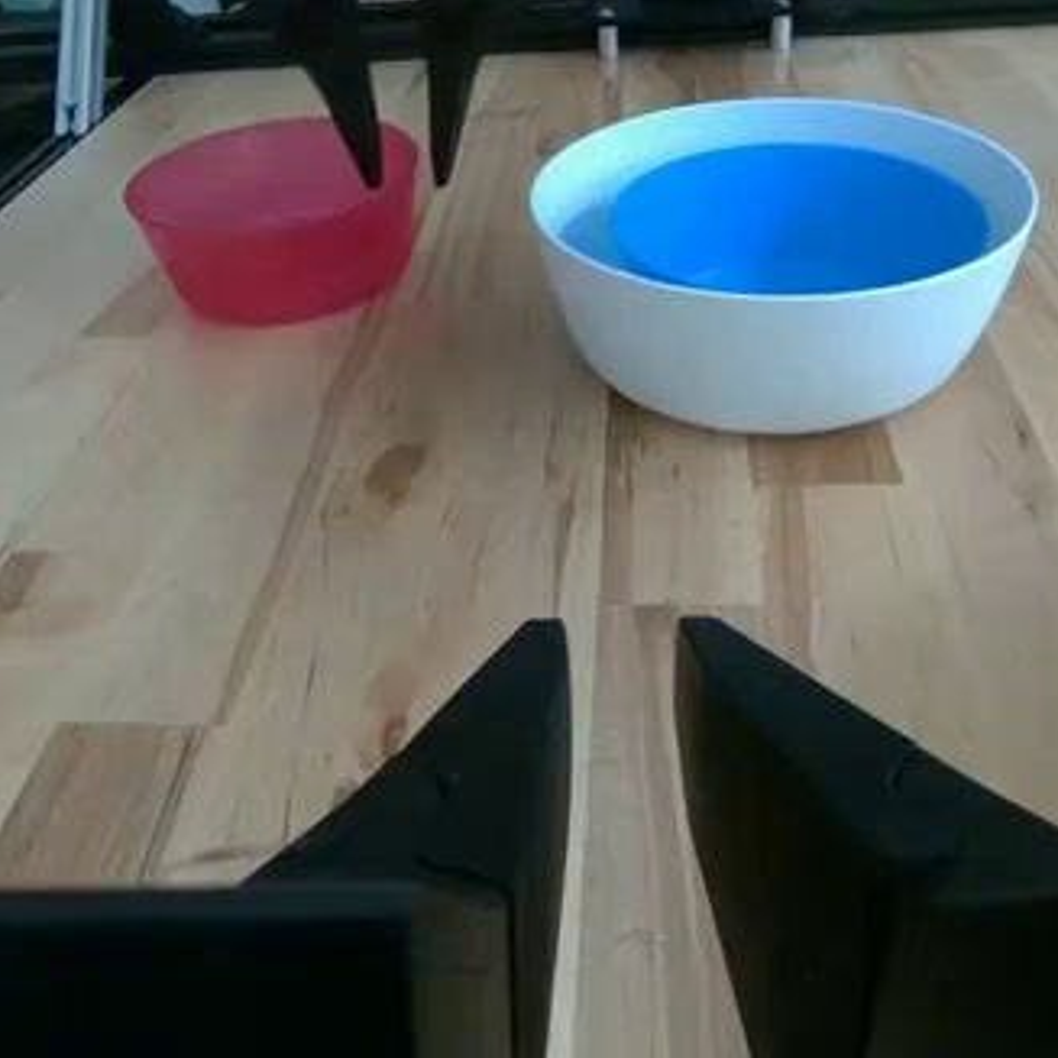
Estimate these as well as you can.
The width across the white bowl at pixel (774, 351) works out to 14.1 centimeters.
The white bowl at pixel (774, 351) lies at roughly 29.8 centimeters from the camera.
